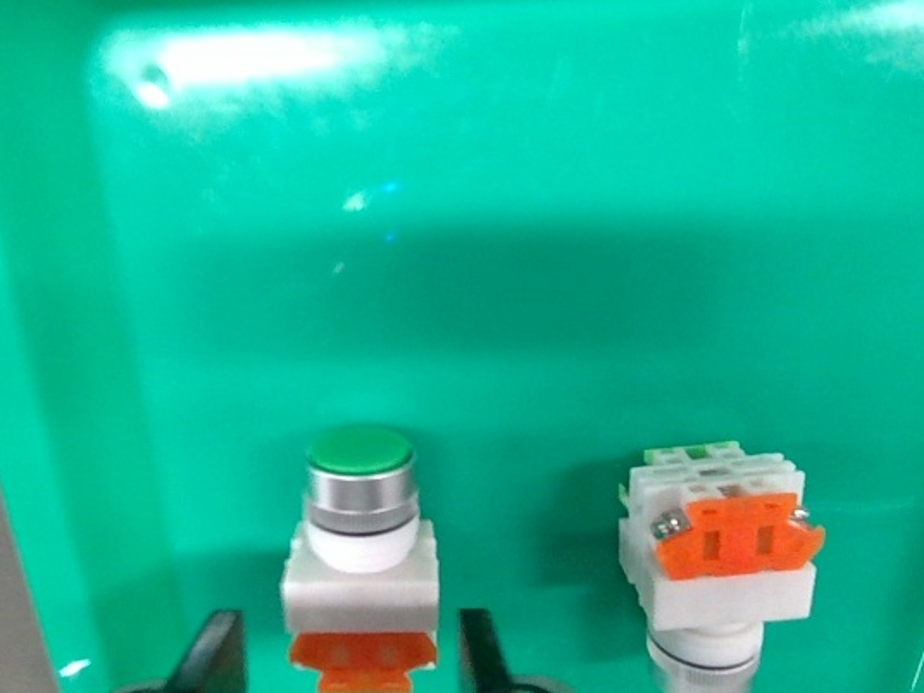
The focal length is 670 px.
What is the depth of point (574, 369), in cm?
16.6
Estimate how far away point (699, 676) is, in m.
0.166
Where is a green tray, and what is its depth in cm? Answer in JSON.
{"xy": [554, 240], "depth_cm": 15.4}
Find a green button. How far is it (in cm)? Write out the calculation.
Pixel: (359, 449)
Opposite edges: (309, 450), (412, 450)
Size in pixels = 412 - 309 = 103 px
Real size ~ 2.5 cm
Distance from the camera = focal length * real size / size in pixels = 670 * 2.5 / 103 = 16.3 cm
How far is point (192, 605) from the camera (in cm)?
19.4
